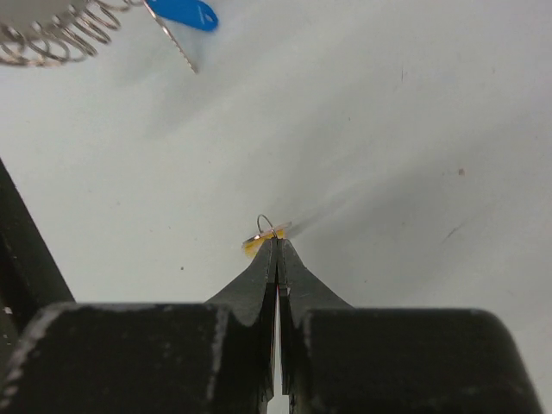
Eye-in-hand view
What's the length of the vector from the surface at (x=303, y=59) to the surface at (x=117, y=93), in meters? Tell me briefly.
Around 0.129 m.
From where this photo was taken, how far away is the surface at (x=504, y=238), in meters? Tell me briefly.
Around 0.196 m.
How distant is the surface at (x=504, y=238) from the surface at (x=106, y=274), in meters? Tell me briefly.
Straight line: 0.247 m.
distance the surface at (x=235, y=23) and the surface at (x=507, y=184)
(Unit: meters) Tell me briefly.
Roughly 0.204 m.
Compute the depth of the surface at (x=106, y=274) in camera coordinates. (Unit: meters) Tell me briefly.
The camera is 0.217 m from the surface at (x=106, y=274).
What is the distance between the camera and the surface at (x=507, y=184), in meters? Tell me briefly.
0.200 m from the camera.
